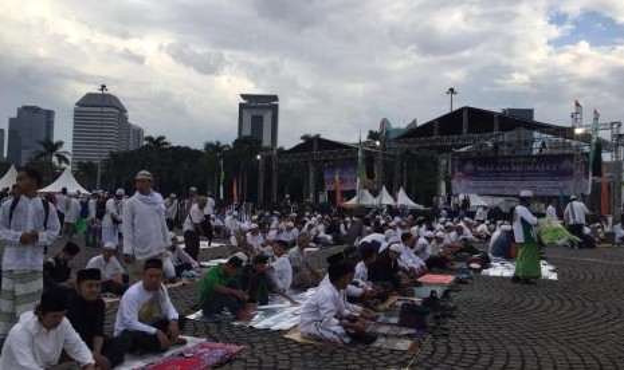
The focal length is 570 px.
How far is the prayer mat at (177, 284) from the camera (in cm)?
974.2
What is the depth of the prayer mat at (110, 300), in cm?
802.7
